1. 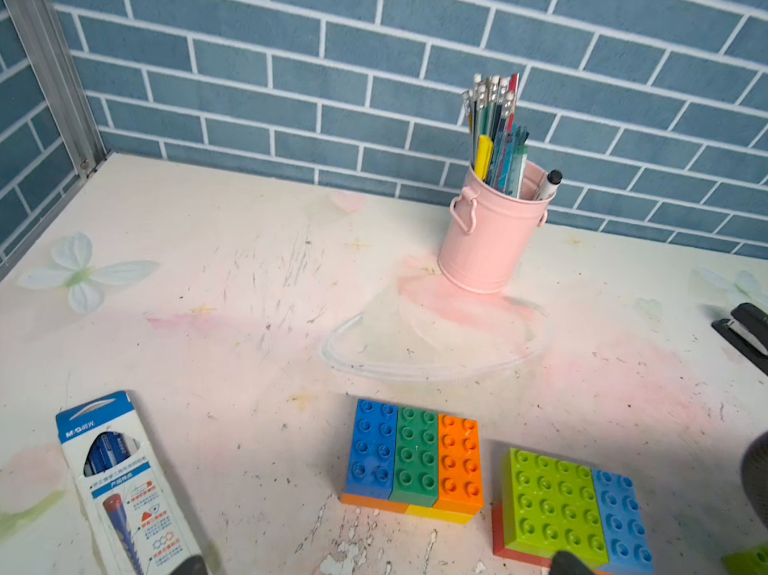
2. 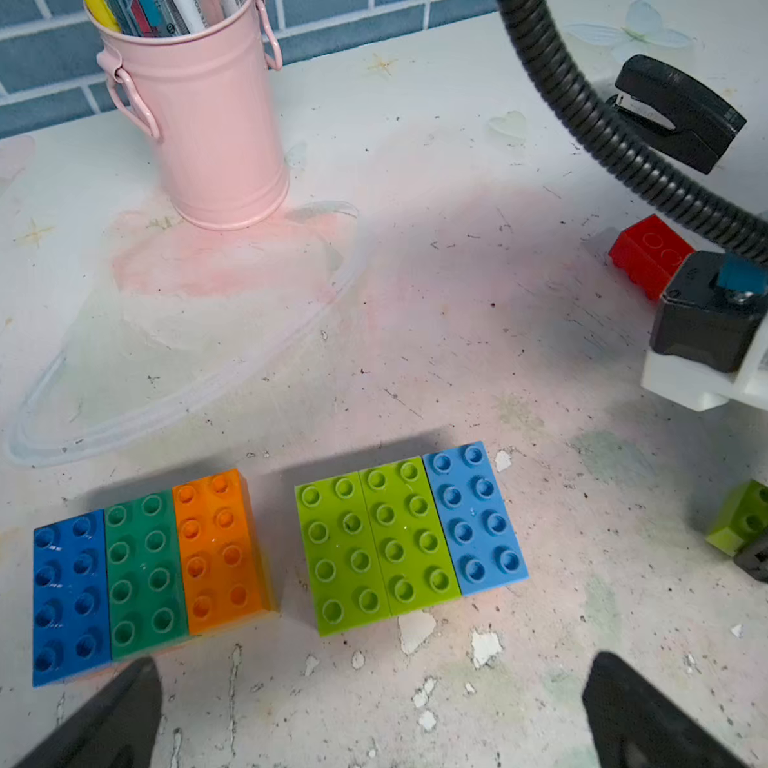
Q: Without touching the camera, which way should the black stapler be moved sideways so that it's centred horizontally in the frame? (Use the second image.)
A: left
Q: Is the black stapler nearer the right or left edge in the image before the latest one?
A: right
